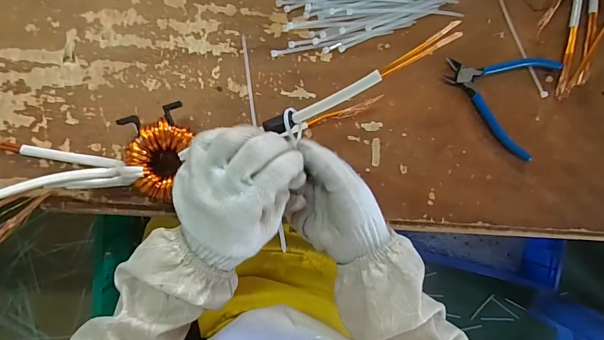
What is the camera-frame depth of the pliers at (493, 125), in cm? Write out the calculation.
Edges: (448, 65), (562, 65)
True span parallel to the image plane: about 13.6 cm
Span in pixels = 562 - 448 = 114 px
Focal length: about 380 px
Depth = focal length * true span / span in pixels = 380 * 13.6 / 114 = 45.3 cm
